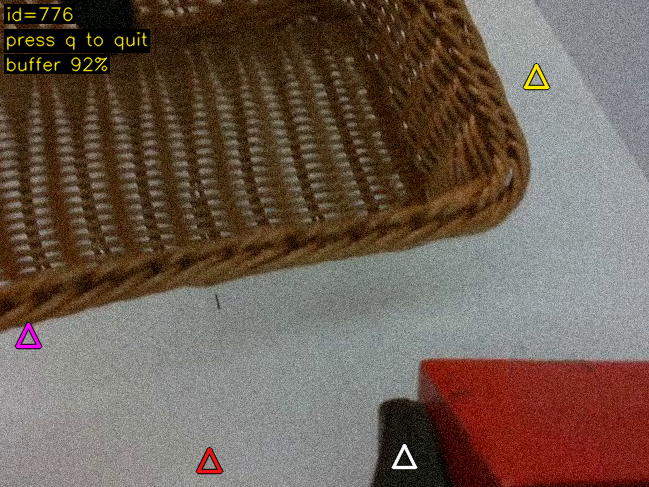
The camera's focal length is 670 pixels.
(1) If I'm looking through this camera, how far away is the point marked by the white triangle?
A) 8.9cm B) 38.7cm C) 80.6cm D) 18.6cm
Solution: A
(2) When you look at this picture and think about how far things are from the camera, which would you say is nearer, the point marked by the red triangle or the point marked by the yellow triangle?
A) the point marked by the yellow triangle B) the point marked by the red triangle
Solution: B
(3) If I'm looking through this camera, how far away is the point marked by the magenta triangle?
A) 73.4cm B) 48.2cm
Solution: B
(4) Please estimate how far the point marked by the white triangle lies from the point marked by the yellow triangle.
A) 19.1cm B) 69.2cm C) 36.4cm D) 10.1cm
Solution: B
